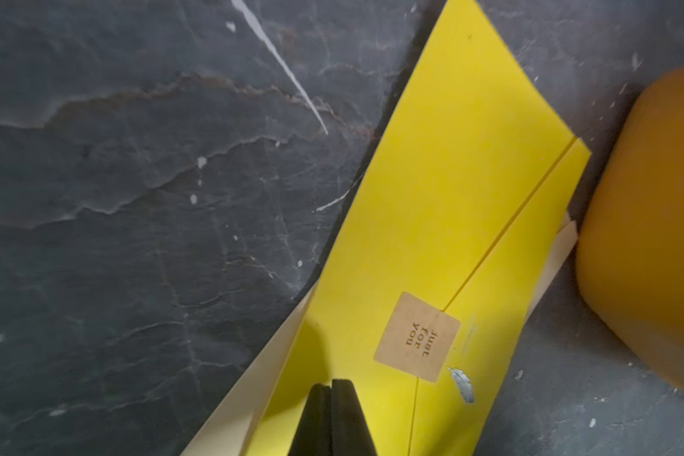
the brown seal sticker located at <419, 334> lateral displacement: 3.7 cm to the right
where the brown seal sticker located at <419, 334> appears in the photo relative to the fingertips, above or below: above
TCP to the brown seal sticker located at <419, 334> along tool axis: 3.1 cm
